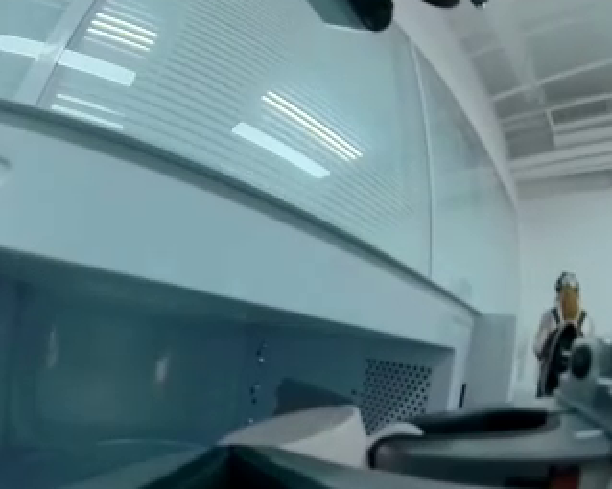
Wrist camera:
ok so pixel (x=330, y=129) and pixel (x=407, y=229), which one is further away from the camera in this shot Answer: pixel (x=407, y=229)
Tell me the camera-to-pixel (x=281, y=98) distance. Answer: around 734mm
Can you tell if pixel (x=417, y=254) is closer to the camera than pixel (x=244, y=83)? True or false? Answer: false
